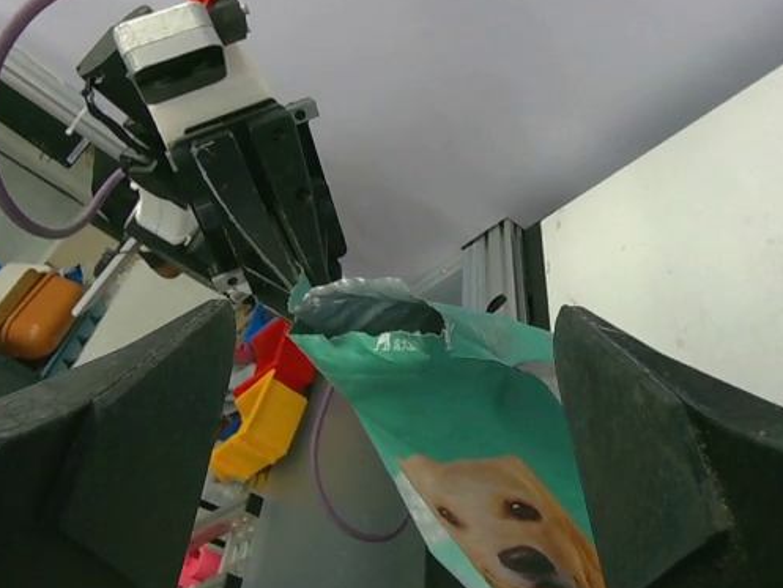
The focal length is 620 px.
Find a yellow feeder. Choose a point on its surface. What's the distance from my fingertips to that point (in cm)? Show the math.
Where the fingertips would meet: at (394, 317), depth: about 14.9 cm
Yellow feeder: at (271, 410), depth: about 96.5 cm
Forward = object depth - fingertip depth = 96.5 - 14.9 = 81.6 cm
Right of the fingertips: about -20.7 cm
Down from the fingertips: about 24.8 cm
Total distance = sqrt(forward^2 + right^2 + down^2) = sqrt(81.6^2 + (-20.7)^2 + 24.8^2) = 87.8 cm
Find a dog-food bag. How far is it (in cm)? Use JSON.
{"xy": [449, 387], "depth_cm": 18.8}
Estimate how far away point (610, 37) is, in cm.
72.6
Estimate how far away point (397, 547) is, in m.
0.674
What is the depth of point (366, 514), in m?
0.748
